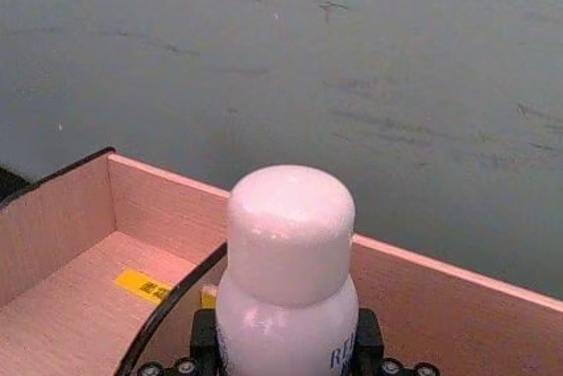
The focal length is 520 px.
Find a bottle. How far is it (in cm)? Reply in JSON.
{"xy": [285, 296], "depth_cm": 12.7}
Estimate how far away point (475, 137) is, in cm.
26.3
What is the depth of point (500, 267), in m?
0.283
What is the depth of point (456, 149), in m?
0.271
